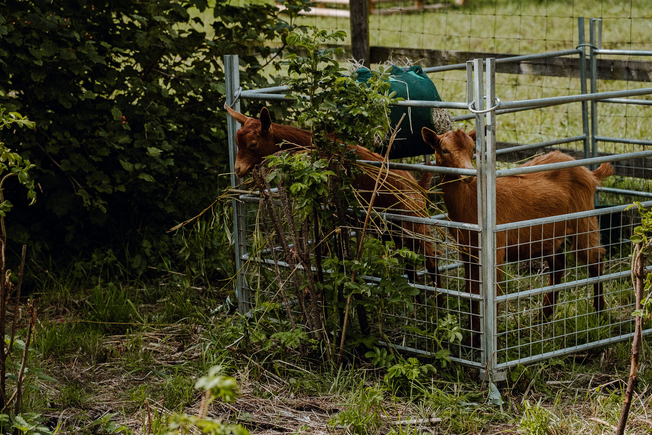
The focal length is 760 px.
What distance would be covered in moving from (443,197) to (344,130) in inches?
29.7

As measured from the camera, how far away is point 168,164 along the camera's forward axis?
18.0ft

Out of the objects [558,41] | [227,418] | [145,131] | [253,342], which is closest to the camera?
[227,418]

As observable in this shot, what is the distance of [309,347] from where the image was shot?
425 centimetres

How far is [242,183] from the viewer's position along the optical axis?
15.0 feet

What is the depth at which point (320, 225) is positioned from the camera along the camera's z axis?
423 centimetres

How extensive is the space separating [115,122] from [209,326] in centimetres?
167

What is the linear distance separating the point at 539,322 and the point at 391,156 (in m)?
1.34

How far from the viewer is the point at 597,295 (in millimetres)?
4461

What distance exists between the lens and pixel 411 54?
7.08 metres

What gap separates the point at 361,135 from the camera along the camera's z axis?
383cm

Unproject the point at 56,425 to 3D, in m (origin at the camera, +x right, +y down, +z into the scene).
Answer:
(-1.28, 0.99, 3.62)

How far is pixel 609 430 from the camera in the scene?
11.1 feet

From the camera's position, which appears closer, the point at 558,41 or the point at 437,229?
the point at 437,229

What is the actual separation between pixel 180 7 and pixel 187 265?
1.99 meters

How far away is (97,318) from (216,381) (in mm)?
3142

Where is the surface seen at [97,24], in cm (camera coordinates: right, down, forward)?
(-168, -142, 557)

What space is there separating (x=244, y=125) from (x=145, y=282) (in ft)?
5.58

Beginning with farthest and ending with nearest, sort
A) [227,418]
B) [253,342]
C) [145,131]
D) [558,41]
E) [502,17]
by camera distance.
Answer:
[502,17], [558,41], [145,131], [253,342], [227,418]

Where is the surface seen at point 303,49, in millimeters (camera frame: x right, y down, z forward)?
(-202, -1473, 6650)

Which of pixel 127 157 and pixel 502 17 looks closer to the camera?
pixel 127 157

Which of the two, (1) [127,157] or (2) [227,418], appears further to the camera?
(1) [127,157]

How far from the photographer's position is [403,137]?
4.34m
